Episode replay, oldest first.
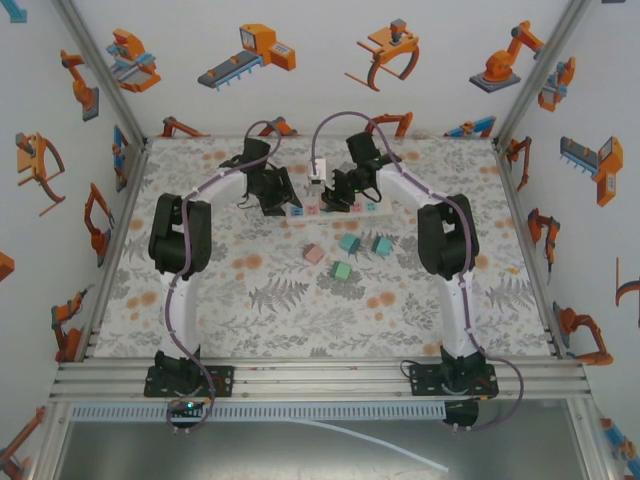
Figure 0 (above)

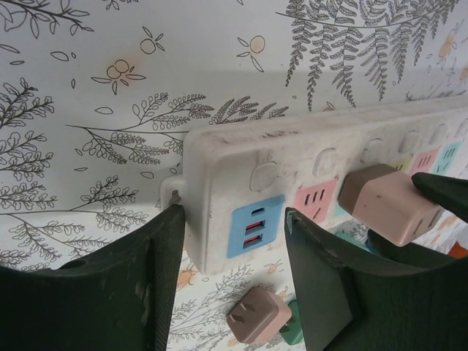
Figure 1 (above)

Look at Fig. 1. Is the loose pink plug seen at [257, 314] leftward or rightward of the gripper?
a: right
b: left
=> a
